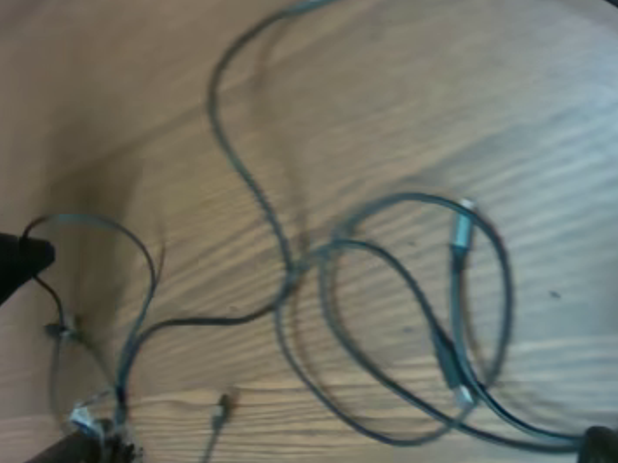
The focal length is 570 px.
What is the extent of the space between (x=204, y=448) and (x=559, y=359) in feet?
0.959

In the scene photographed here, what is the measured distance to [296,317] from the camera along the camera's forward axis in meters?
0.399

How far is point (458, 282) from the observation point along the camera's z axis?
0.330 meters

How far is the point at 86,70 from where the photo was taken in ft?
1.668

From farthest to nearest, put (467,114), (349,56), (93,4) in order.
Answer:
(93,4) > (349,56) > (467,114)

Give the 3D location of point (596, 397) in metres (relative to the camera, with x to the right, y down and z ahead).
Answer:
(0.156, 0.090, 0.290)

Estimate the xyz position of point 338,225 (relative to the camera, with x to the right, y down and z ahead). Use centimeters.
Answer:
(2.0, -0.4, 37.4)

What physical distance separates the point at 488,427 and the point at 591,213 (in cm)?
13.9

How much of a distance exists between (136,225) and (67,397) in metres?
0.200

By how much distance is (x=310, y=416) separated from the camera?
39.7cm

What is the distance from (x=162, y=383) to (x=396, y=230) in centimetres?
25.3

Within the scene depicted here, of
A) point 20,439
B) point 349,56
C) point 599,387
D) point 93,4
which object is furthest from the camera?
point 20,439

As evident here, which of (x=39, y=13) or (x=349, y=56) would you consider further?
(x=39, y=13)

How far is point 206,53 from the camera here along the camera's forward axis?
430 mm

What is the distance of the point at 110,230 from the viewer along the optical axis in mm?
505

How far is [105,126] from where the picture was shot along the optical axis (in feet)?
1.636

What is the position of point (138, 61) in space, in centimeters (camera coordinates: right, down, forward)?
(-13.6, -13.6, 47.1)

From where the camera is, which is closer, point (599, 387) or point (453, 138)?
point (599, 387)

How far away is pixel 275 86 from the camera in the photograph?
1.299 feet

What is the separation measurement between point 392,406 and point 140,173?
10.90 inches

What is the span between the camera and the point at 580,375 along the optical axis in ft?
0.962

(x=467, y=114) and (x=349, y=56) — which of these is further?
(x=349, y=56)

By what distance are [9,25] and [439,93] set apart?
1.460 ft
